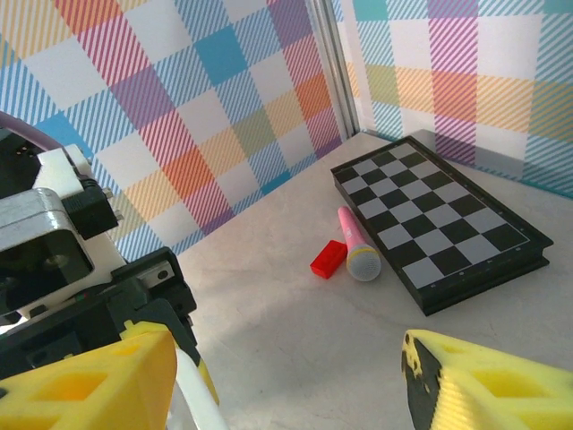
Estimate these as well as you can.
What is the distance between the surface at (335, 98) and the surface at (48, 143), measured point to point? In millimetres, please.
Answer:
783 mm
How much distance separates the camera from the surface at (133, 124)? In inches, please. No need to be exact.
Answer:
26 in
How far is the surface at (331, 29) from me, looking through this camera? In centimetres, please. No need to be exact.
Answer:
77 cm
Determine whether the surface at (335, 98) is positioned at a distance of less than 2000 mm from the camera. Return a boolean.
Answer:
True
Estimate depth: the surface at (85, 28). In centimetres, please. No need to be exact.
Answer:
56 cm
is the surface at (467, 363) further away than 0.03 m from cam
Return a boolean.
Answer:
True
